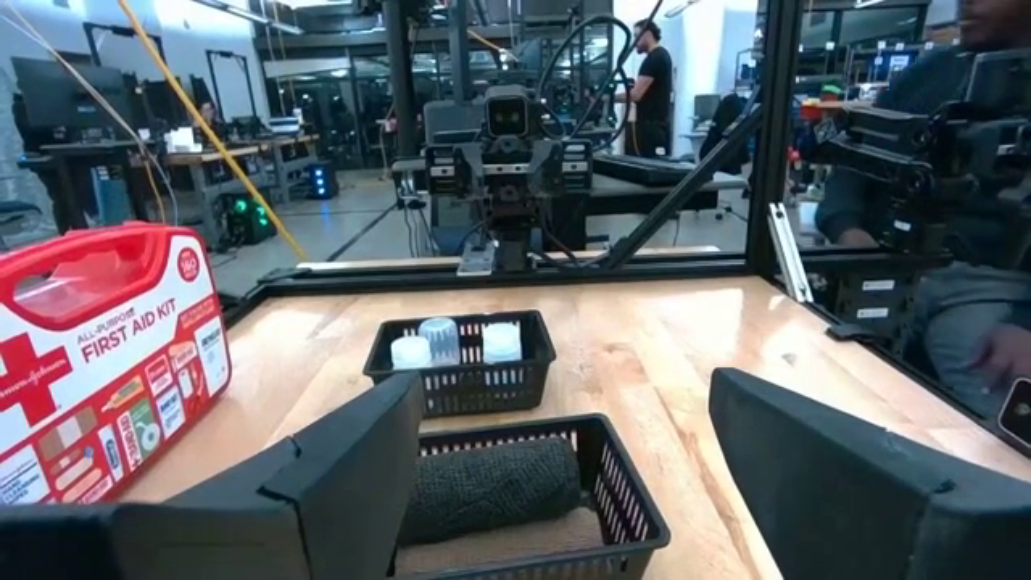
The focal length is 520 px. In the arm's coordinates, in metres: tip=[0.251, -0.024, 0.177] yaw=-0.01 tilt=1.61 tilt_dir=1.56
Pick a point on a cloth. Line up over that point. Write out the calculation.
Cloth: at (567, 534)
Going straight down, the gripper lands: below the image
Error right in the image ≈ 0.010 m
Error up in the image ≈ 0.155 m
Image right, in the arm's axes = (cos(yaw), sin(yaw)) = (cos(-0.01), sin(-0.01)) = (1.000, -0.010)
Image up, in the arm's axes = (-sin(yaw), cos(yaw)) = (0.010, 1.000)
Move = error right × image right + error up × image up = 0.010 × (1.000, -0.010) + 0.155 × (0.010, 1.000) = (0.012, 0.155) m
Goal = tip + move = (0.251, -0.024) + (0.012, 0.155) = (0.263, 0.131) m
Distance to move = √(0.012² + 0.155²) = 0.155 m
Lined up already (within 0.02 m)? 0.155 ≥ 0.02, so no
